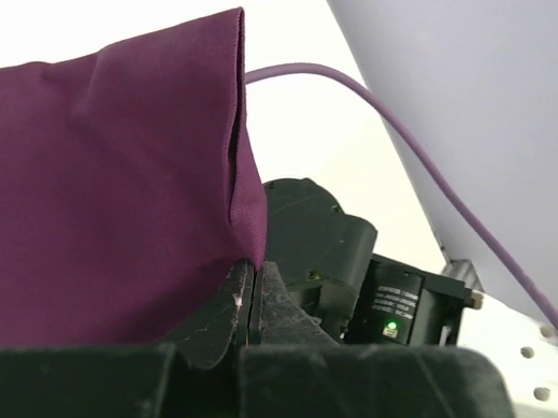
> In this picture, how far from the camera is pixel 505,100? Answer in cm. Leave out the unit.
56
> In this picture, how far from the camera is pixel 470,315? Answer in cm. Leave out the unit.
24
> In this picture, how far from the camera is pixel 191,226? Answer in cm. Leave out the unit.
15
